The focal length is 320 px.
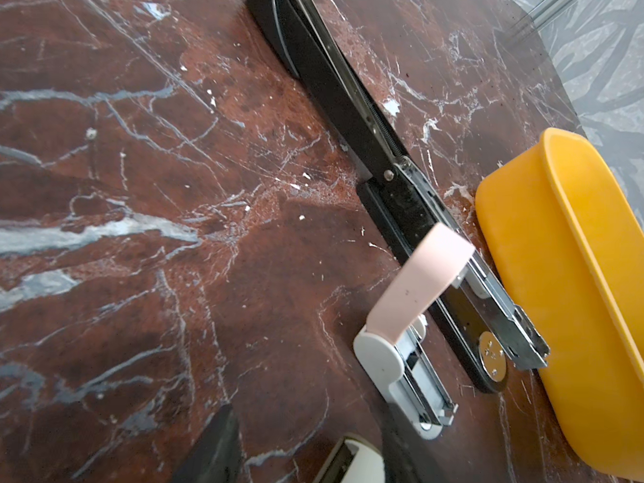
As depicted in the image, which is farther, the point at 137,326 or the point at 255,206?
the point at 255,206

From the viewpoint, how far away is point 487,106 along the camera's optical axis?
1.251 feet

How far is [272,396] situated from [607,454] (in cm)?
23.5

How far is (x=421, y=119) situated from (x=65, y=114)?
250mm

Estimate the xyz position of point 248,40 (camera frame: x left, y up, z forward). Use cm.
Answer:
(4.5, 11.4, 19.4)

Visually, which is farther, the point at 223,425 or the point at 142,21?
the point at 142,21

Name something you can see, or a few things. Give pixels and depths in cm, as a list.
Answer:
- pink stapler (415, 301): 12.6 cm

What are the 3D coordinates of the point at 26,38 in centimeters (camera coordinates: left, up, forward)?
(11.7, 7.5, 12.3)

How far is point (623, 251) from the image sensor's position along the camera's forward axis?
31.6 centimetres

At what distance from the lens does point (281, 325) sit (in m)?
0.15

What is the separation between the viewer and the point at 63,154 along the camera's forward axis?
11.8 cm

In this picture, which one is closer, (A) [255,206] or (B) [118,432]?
(B) [118,432]

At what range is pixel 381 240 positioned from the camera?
20.3 cm

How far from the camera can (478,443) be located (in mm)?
195

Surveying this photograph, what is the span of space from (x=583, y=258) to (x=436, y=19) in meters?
0.30

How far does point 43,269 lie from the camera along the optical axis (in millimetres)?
104

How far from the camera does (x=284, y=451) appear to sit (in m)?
0.13

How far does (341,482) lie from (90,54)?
189 mm
